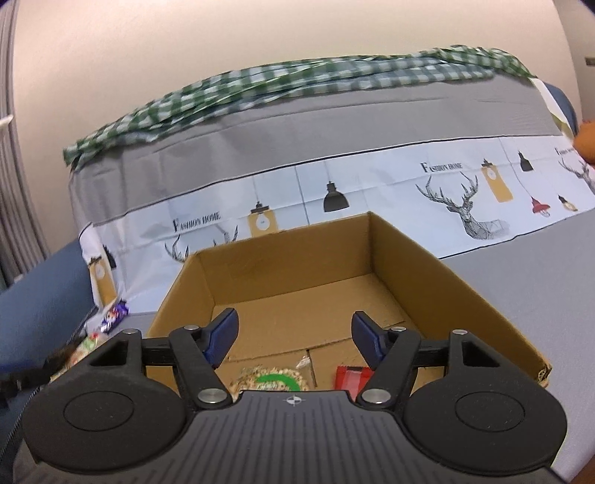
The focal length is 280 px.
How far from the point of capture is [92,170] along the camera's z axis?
570 millimetres

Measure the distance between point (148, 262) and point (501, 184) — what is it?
93.4 cm

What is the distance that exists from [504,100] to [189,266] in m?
1.017

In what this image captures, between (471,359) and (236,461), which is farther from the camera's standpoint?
(471,359)

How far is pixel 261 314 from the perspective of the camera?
40.1cm

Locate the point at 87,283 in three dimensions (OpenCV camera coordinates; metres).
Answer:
(-0.466, 0.075, 0.494)

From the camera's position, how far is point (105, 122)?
2.278 feet

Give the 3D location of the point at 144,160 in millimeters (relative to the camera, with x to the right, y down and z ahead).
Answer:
(-372, -222, 593)

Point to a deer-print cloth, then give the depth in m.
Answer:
[372,186], 0.612 m

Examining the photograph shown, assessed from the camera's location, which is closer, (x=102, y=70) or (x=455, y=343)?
(x=455, y=343)

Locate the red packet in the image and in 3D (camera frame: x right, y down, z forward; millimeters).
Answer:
[351,376], at (56, 125, 251)

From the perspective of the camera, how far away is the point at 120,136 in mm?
554

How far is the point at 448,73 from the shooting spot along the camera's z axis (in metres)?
0.605

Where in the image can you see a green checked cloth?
(283, 86)

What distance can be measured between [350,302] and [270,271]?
12.9cm

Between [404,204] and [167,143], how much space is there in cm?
58.4

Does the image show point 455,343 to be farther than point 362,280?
No

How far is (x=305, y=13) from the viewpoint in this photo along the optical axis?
0.647 meters

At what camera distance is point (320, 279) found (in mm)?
437

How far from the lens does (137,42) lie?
608 mm

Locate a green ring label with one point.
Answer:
[272, 378]
